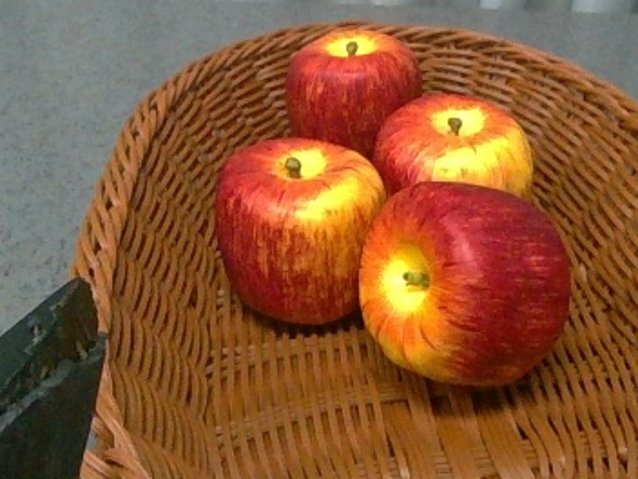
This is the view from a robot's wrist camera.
Counting only the direction the gripper points, the apples is ahead of the jaw tips by 9.2 centimetres.
Relative to the end effector, the apples falls on the right.
